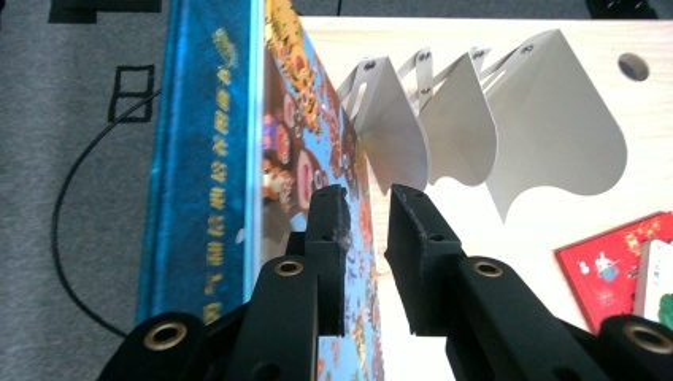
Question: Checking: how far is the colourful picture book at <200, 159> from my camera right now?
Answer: Approx. 12.1 centimetres.

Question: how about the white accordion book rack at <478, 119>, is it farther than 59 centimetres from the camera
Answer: No.

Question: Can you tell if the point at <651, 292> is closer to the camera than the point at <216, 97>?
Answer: No.

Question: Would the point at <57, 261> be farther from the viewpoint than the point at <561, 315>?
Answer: Yes.

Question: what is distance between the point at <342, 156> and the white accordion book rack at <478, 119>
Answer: Approx. 11.6 centimetres.

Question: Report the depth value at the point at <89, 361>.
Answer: Approx. 85.4 centimetres.

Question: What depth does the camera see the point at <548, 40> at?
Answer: Approx. 27.9 centimetres.

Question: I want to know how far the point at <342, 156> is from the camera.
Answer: Approx. 26.7 centimetres.

